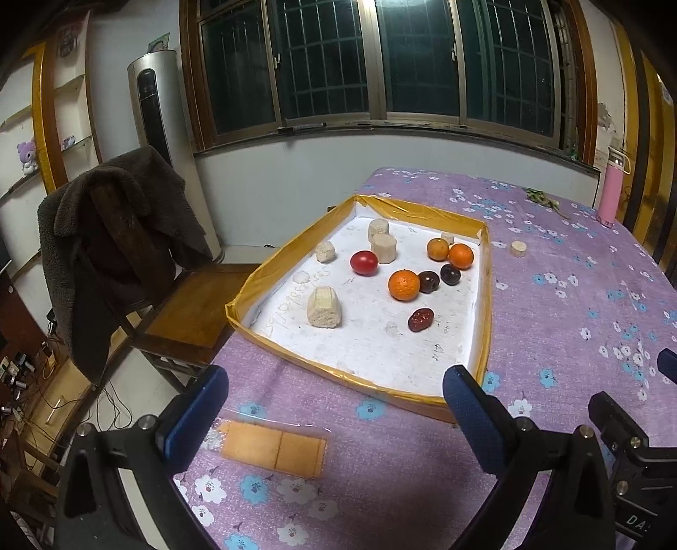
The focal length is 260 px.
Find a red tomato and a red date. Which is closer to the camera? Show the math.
Red tomato: at (364, 262), depth ≈ 30.3 cm
Red date: at (421, 320), depth ≈ 23.9 cm
Comparison: 23.9 < 30.3
Closer to the camera: red date
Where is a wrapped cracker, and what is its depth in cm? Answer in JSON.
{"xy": [273, 446], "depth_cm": 16.4}
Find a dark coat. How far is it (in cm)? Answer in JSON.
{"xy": [114, 237], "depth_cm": 55.8}
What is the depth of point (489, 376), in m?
0.195
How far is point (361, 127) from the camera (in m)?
1.211
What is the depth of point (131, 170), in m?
0.557
